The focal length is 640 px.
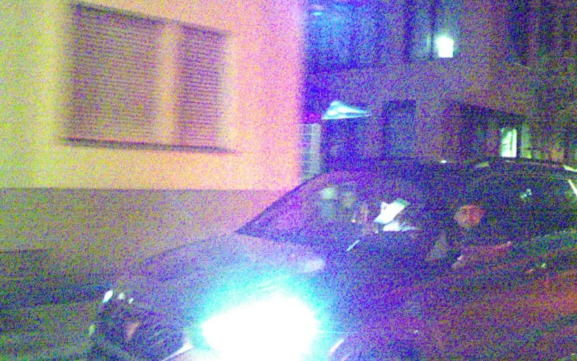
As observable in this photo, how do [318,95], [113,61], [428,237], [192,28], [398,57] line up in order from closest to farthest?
[428,237], [113,61], [192,28], [398,57], [318,95]

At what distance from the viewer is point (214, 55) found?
9.13 meters

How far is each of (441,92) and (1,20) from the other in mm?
18626

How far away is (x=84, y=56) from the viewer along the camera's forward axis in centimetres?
794

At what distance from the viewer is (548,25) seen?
25486 mm

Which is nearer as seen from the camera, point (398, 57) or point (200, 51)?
point (200, 51)

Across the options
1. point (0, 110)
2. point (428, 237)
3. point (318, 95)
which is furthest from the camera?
point (318, 95)

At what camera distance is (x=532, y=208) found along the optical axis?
4.15m

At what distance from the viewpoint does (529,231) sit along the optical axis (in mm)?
4120

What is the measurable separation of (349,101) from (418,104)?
3.47 meters

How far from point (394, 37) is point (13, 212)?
65.5ft

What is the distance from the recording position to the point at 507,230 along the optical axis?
4.06 meters

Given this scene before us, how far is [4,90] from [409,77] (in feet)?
62.9

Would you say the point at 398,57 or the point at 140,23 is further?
the point at 398,57

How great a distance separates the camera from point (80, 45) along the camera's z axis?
793 cm

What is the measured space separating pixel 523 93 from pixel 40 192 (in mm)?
20494

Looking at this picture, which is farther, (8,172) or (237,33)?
(237,33)

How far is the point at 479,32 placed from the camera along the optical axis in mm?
22332

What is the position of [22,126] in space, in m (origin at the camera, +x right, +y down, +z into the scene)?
(-3.01, -0.59, 7.29)

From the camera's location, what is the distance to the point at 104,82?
8106 mm

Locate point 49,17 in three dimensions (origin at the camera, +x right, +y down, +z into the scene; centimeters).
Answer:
(-278, -182, 746)

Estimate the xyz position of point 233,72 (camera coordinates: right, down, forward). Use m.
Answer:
(-0.79, -1.49, 9.15)

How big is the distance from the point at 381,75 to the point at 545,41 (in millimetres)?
6771
